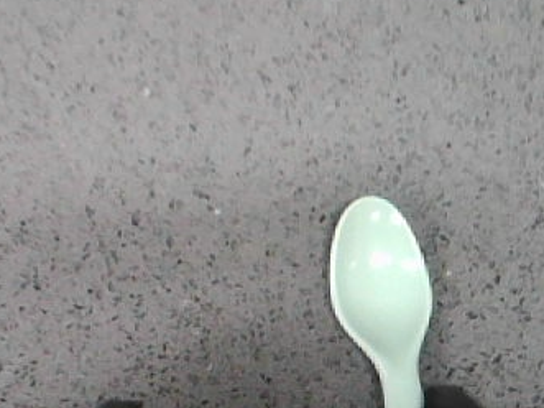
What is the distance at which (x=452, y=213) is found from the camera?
28.0cm

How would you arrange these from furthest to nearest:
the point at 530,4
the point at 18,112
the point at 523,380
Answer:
1. the point at 530,4
2. the point at 18,112
3. the point at 523,380

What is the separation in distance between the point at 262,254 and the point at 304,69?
7.1 cm

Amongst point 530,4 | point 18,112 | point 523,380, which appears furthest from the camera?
point 530,4

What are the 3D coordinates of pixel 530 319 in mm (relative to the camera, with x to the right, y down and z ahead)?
(86, 39, 269)

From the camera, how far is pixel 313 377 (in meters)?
0.259

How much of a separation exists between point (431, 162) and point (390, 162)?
0.048ft

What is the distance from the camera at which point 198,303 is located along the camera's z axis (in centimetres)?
26.6

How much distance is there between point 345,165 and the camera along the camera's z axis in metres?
0.284

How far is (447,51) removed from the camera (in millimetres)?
301

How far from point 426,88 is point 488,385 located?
0.107 metres

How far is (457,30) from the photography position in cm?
30.4

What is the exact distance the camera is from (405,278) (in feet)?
0.853

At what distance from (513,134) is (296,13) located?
0.090 meters

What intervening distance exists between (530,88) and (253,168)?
0.344 ft

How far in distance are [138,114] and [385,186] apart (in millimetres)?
90

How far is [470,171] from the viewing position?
28.5cm

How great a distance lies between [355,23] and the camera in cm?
30.3

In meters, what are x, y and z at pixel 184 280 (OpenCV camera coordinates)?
(-0.029, 0.025, 0.268)

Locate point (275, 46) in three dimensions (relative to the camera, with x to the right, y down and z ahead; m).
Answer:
(0.001, -0.057, 0.298)

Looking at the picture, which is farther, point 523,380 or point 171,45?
point 171,45

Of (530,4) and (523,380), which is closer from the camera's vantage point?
(523,380)

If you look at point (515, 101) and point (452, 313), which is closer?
point (452, 313)
